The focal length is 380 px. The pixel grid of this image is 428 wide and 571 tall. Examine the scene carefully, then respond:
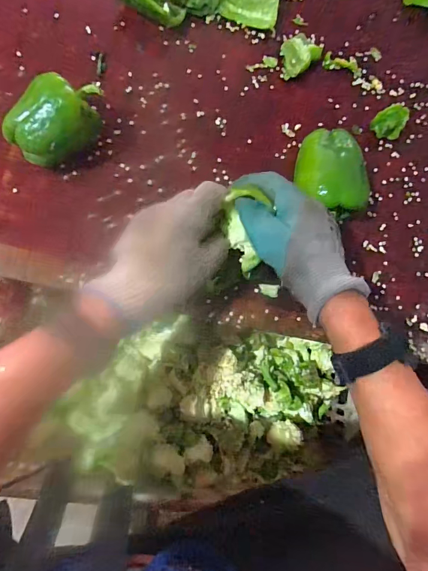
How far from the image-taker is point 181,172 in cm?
41.4

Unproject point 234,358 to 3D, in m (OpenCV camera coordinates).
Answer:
(0.027, 0.097, 0.497)

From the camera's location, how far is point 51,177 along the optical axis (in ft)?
1.285

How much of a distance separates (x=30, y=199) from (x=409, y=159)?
0.437 m

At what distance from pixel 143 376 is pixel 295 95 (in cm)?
39.3

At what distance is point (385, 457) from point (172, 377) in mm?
279

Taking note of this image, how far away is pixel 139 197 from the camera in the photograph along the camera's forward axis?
0.403 m

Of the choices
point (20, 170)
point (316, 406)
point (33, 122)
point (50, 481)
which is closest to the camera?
point (33, 122)

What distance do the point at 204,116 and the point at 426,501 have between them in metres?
0.413

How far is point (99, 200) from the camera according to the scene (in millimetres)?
397

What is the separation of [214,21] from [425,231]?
1.160 feet

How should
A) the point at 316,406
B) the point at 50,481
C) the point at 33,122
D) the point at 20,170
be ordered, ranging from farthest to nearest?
the point at 316,406 > the point at 50,481 > the point at 20,170 > the point at 33,122

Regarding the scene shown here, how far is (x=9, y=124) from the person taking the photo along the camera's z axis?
1.151 ft

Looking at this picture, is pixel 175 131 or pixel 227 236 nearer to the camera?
pixel 227 236

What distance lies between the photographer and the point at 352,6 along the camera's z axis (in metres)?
0.475

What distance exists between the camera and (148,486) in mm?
441

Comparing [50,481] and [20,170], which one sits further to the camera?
[50,481]

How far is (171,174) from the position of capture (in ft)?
1.350

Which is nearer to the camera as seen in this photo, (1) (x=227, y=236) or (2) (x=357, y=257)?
(1) (x=227, y=236)

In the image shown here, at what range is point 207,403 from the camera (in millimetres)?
486

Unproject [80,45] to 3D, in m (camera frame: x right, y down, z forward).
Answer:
(-0.147, -0.265, 0.415)

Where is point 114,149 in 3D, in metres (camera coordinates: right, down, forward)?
(-0.107, -0.147, 0.406)

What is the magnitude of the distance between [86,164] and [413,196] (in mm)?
380
